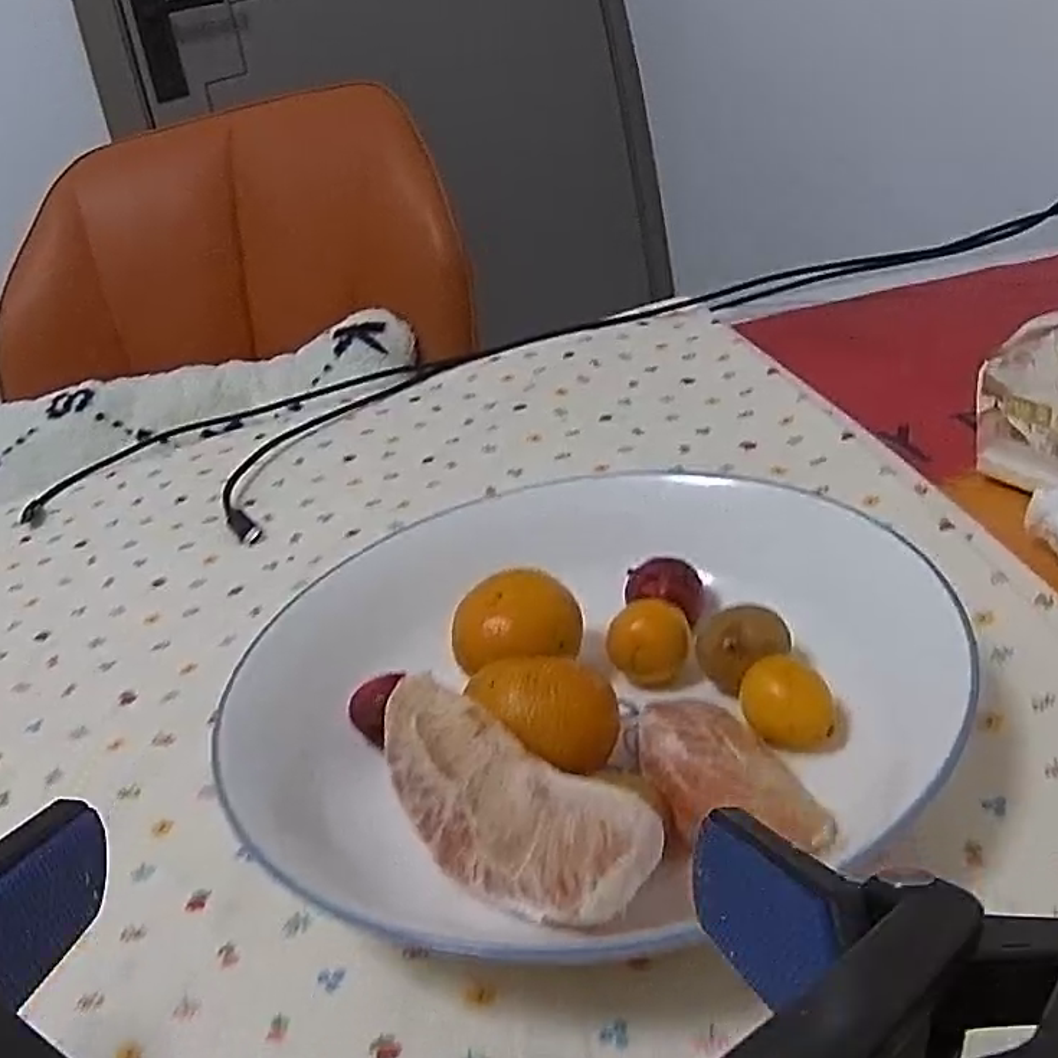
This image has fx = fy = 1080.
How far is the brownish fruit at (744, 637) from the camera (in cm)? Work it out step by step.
Real span: about 2.7 cm
Opposite edges: (704, 672), (775, 612)
Apparent span = sqrt((775 - 704)^2 + (672 - 612)^2) = 93 px
Distance = focal length * real span / apparent span = 1080 * 2.7 / 93 = 31.4 cm
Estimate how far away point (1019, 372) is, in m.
0.354
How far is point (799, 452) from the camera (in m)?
0.433
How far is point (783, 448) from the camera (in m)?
0.441
